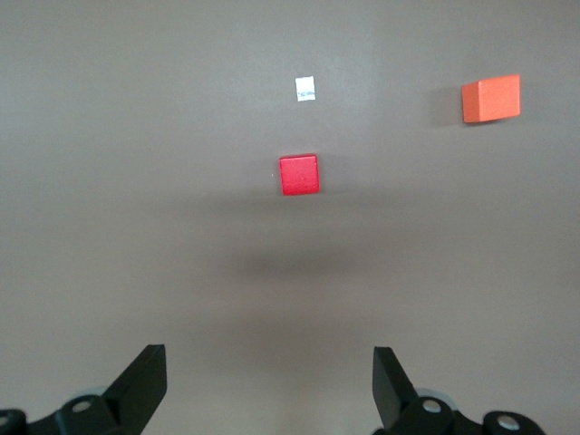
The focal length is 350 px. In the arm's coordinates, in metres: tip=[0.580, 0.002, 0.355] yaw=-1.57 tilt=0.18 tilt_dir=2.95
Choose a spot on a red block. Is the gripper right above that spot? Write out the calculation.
Red block: pixel (299, 169)
Going straight down, the gripper lands at: (294, 198)
Error right in the picture ≈ 0.009 m
Error up in the picture ≈ 0.047 m
Picture right, in the arm's axes = (cos(yaw), sin(yaw)) = (cos(-1.57), sin(-1.57)) = (0.001, -1.000)
Picture up, in the arm's axes = (-sin(yaw), cos(yaw)) = (1.000, 0.001)
Move = error right × picture right + error up × picture up = 0.009 × (0.001, -1.000) + 0.047 × (1.000, 0.001) = (0.047, -0.009) m
Goal = tip + move = (0.580, 0.002) + (0.047, -0.009) = (0.627, -0.007) m
Length of the move = √(0.047² + (-0.009)²) = 0.048 m
Lined up (within 0.02 m)? 0.048 ≥ 0.02, so no
